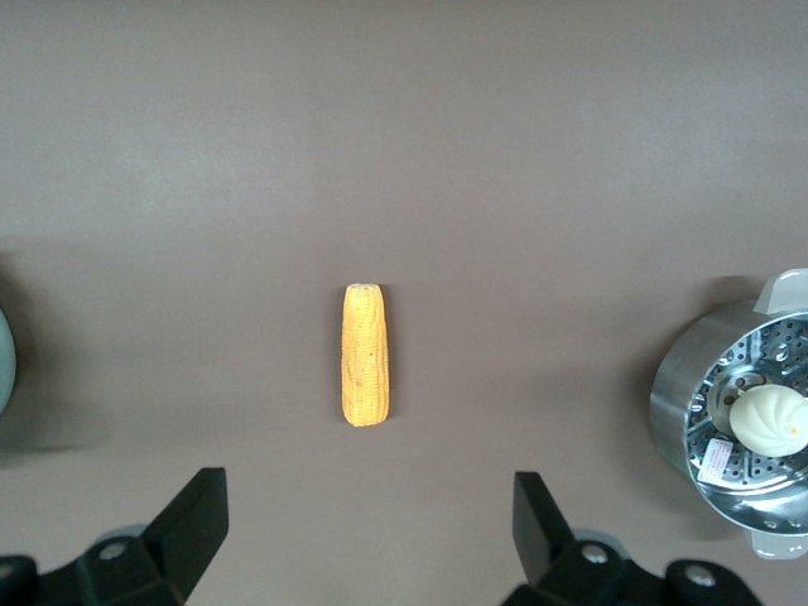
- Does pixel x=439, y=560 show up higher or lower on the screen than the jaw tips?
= lower
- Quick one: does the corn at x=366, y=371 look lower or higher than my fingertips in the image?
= higher
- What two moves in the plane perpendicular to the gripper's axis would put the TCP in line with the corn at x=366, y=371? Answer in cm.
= 2.8 left, 5.0 down
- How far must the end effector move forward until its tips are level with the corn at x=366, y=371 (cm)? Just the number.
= 34.5
